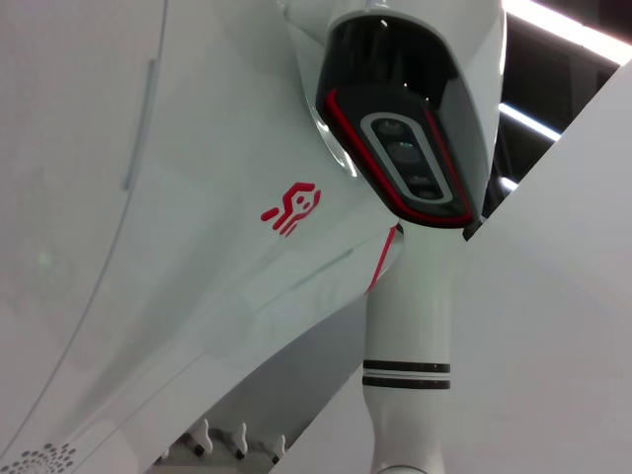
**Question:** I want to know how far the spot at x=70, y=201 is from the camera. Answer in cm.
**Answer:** Roughly 21.2 centimeters.

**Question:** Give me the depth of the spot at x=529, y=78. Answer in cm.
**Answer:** Roughly 365.7 centimeters.

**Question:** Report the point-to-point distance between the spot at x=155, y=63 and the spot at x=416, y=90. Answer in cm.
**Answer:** Roughly 9.0 centimeters.

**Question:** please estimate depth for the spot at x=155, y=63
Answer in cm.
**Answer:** Roughly 20.0 centimeters.

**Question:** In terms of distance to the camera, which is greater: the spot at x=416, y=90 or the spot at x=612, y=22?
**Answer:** The spot at x=612, y=22.

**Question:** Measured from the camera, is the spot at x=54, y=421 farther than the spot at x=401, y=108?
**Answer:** Yes.

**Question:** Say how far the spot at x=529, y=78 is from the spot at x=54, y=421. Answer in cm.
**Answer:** Roughly 380.5 centimeters.

